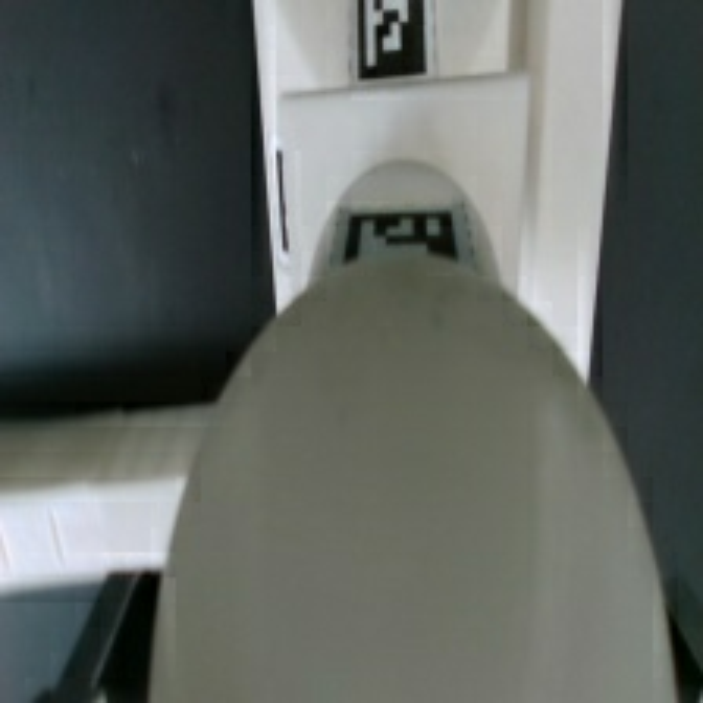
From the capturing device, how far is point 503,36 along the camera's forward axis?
0.153 metres

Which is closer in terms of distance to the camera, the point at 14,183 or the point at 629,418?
the point at 14,183

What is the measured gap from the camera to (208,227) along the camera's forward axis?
7.13 inches

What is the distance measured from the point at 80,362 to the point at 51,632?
80 millimetres

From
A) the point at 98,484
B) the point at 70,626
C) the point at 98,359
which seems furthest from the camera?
the point at 70,626

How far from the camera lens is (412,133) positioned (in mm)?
113

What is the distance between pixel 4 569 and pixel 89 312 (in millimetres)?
59

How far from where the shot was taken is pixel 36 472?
0.577 feet

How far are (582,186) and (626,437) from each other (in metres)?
0.086

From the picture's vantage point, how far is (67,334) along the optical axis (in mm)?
189

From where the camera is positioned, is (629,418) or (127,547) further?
(629,418)

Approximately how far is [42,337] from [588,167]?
19.5 centimetres

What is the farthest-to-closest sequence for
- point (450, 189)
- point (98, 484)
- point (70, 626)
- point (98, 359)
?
point (70, 626), point (98, 359), point (98, 484), point (450, 189)

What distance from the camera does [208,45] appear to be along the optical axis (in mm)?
167

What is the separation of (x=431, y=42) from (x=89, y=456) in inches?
5.64

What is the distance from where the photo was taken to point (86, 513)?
0.172 metres

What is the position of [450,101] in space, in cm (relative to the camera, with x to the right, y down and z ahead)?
(2.1, -3.1, 11.2)

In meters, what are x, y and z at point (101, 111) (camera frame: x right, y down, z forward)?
(-0.087, -0.045, 0.171)

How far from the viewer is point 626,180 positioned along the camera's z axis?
0.595 ft

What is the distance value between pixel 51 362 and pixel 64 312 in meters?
0.014

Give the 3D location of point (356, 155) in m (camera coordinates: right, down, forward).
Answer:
(0.000, -0.025, 0.114)

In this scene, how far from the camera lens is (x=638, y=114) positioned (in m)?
0.176
